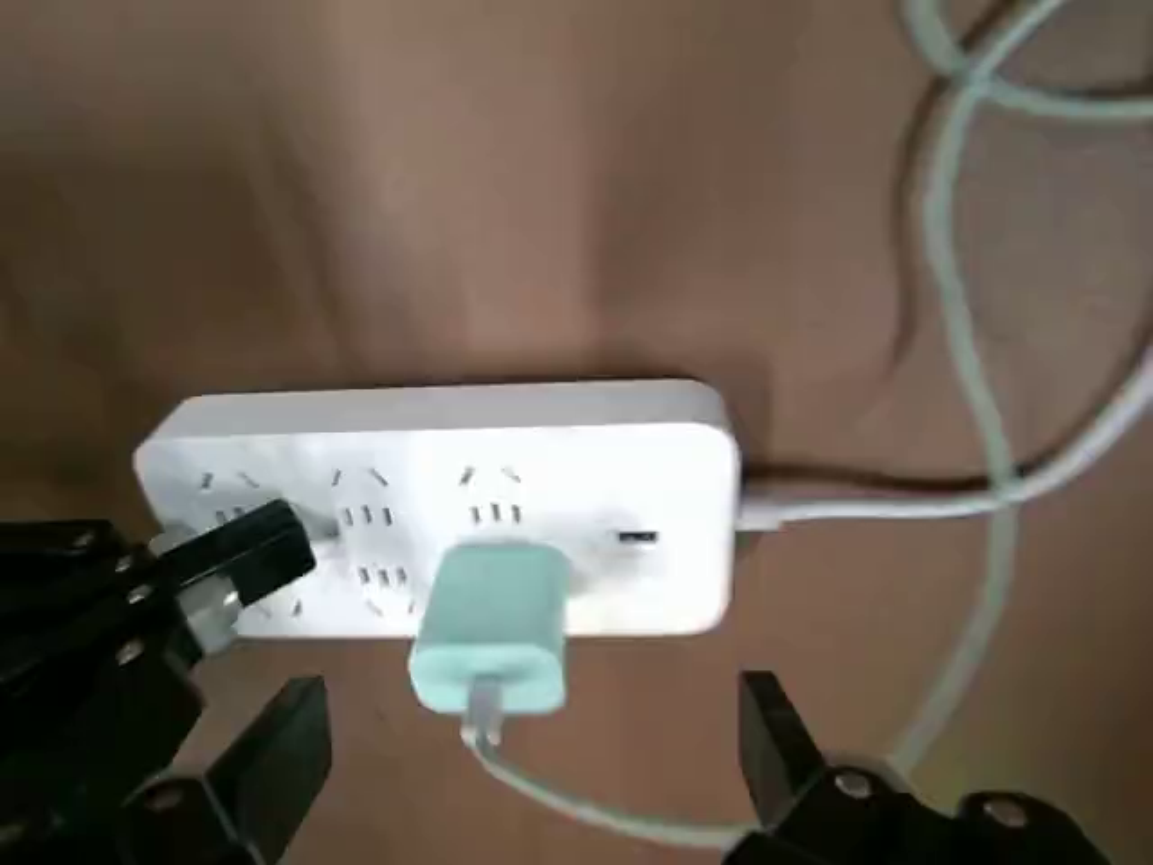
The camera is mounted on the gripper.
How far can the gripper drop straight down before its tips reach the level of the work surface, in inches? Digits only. 3.7
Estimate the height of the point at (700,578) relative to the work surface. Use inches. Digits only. 1.1
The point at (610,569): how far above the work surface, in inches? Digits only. 1.1
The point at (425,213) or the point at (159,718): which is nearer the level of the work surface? point at (425,213)
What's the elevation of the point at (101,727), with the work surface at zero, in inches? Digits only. 4.0
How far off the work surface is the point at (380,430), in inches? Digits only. 1.0
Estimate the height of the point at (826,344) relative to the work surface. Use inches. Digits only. 0.0
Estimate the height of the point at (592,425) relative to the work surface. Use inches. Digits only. 1.1
